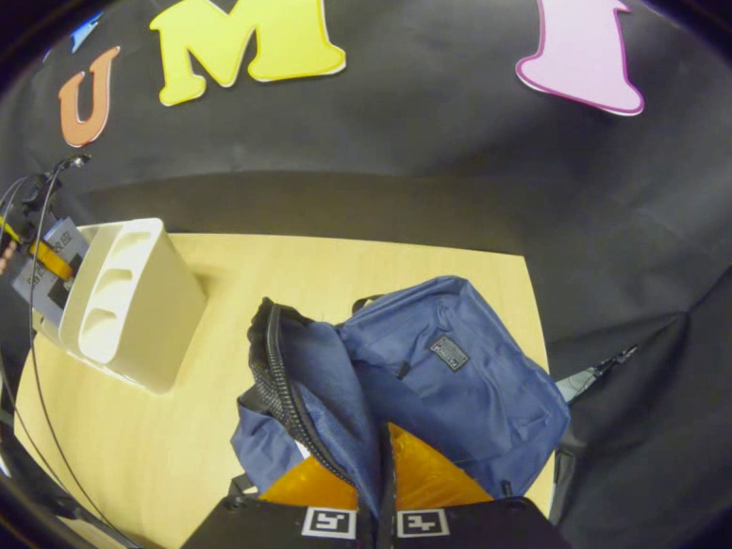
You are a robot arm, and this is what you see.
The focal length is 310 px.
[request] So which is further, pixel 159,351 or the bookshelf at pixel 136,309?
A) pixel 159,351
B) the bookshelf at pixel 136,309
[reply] A
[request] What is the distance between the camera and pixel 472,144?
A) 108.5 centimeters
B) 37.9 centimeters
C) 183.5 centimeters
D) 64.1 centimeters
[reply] B
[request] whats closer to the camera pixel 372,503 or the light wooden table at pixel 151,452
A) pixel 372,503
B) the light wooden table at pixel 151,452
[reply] A
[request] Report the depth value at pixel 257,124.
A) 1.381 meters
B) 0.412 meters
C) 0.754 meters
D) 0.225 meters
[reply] B
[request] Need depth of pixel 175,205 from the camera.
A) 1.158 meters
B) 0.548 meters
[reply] B
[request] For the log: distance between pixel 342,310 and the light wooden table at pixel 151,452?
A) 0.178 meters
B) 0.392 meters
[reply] B
